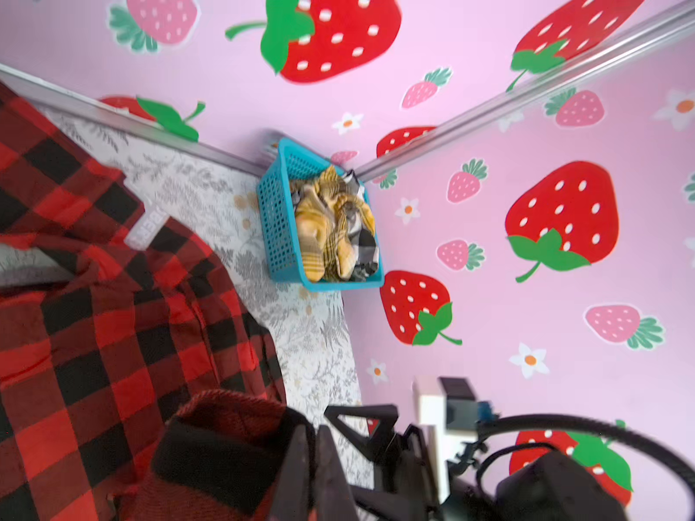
Is the point at x=507, y=361 located more distant from the camera compared to the point at x=177, y=394?
[A] No
[B] Yes
Answer: B
What's the depth to the point at x=648, y=199?
[A] 149 mm
[B] 284 mm
[C] 540 mm
Answer: C
How far off is the point at x=431, y=167 from whoever took this picture?
[A] 366 mm
[B] 705 mm
[C] 190 mm
Answer: B
